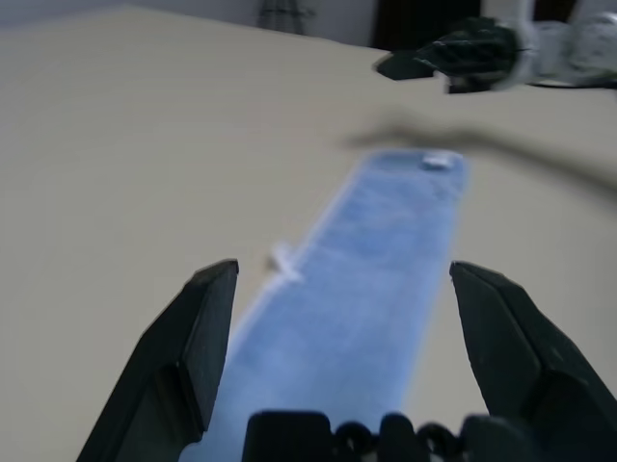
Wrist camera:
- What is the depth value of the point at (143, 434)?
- around 6.7 cm
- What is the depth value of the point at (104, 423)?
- around 6.4 cm
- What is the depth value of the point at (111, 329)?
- around 25.4 cm
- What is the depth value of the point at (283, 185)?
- around 37.7 cm
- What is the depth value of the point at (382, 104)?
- around 51.8 cm
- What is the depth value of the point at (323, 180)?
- around 38.4 cm
